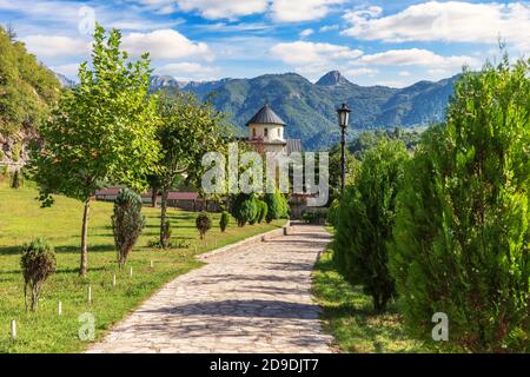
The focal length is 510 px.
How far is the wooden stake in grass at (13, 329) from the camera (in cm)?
842.2
